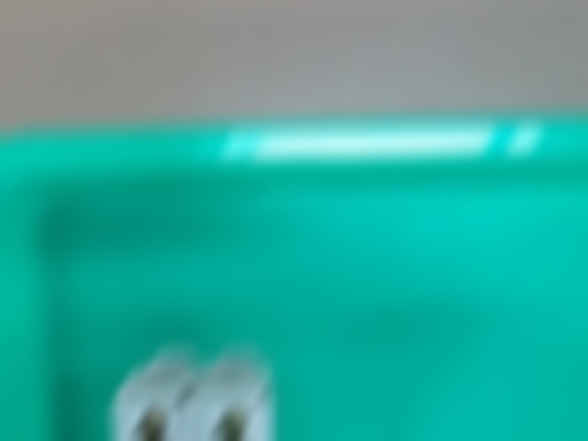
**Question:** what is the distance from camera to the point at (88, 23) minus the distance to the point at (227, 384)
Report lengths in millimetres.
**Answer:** 87

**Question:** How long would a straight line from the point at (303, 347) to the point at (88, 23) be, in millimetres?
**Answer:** 151

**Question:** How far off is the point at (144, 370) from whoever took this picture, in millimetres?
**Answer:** 165

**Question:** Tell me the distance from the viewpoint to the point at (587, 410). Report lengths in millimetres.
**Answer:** 261

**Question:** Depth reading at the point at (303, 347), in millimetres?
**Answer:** 252

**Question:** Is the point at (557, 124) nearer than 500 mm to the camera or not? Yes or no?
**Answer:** yes

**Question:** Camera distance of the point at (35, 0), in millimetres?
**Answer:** 237

